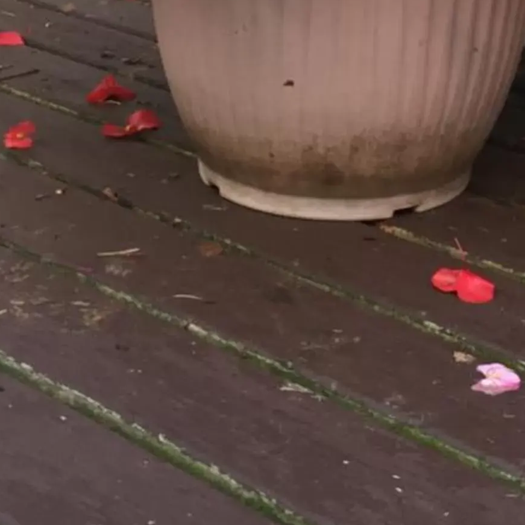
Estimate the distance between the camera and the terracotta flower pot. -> 1.43 meters.
